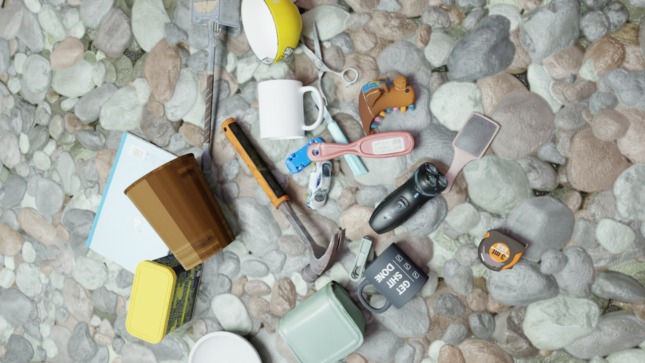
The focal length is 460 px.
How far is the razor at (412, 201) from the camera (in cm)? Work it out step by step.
Opposite edges: (373, 230), (439, 171)
Actual size across the line of sight ≈ 13.9 cm
Size in the image = √((439 − 373)² + (230 − 171)²) = 89 px
Depth = focal length × actual size ÷ size in the image = 460 × 13.9 ÷ 89 = 71.8 cm
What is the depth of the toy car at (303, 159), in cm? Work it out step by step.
Opposite edges: (286, 166), (322, 140)
Actual size across the line of sight ≈ 7.7 cm
Size in the image = √((322 − 286)² + (166 − 140)²) = 44 px
Depth = focal length × actual size ÷ size in the image = 460 × 7.7 ÷ 44 = 80.5 cm
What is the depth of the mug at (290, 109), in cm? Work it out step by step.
Opposite edges: (259, 109), (322, 109)
Actual size across the line of sight ≈ 10.5 cm
Size in the image = 322 − 259 = 63 px
Depth = focal length × actual size ÷ size in the image = 460 × 10.5 ÷ 63 = 76.7 cm
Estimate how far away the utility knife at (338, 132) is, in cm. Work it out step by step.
Opposite edges: (314, 94), (360, 175)
Actual size across the line of sight ≈ 15.6 cm
Size in the image = √((360 − 314)² + (175 − 94)²) = 93 px
Depth = focal length × actual size ÷ size in the image = 460 × 15.6 ÷ 93 = 77.2 cm
